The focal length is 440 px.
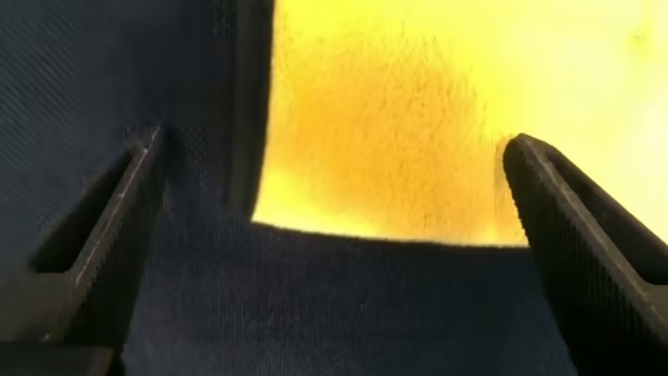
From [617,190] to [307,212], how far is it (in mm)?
103

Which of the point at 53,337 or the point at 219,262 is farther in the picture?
the point at 219,262

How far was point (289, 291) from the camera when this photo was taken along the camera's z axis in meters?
0.14

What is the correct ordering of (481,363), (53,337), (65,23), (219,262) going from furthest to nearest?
(481,363), (219,262), (65,23), (53,337)

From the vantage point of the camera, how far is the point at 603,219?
0.10 meters

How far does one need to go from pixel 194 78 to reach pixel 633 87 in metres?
0.13

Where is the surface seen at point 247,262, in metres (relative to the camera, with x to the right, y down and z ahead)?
(-0.028, 0.024, 0.138)

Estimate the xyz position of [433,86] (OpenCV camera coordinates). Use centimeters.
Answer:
(2.9, -3.0, 13.5)

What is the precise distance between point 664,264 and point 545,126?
0.06m

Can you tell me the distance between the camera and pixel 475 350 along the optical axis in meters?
0.17

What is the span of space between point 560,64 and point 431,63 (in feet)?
0.13

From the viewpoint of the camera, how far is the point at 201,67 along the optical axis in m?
0.12

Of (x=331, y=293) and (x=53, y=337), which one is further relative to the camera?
(x=331, y=293)

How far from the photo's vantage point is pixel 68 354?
0.06 meters

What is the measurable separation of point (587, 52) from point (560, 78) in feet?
0.03

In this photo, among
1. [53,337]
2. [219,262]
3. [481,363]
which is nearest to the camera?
[53,337]

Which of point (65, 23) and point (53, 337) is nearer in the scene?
point (53, 337)

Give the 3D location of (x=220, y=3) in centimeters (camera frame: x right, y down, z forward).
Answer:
(-3.1, -5.0, 11.7)

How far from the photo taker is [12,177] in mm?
116

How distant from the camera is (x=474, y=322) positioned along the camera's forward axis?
165mm

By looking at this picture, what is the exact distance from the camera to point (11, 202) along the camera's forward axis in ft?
0.39

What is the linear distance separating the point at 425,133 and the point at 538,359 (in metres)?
0.10

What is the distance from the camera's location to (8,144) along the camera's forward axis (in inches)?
4.49
